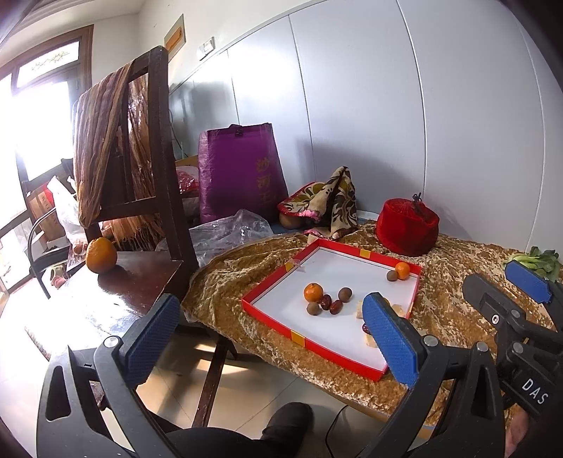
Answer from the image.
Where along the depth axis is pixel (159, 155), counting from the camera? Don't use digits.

Three hundred sixty-one millimetres.

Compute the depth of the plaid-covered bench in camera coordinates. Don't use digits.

No plaid-covered bench visible.

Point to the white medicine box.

Not in this picture.

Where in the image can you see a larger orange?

(101, 255)

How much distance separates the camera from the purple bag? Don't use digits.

Five hundred fifty millimetres.

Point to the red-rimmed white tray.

(270, 318)

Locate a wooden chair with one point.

(158, 169)

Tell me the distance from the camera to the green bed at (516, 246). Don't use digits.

Can't see any green bed.

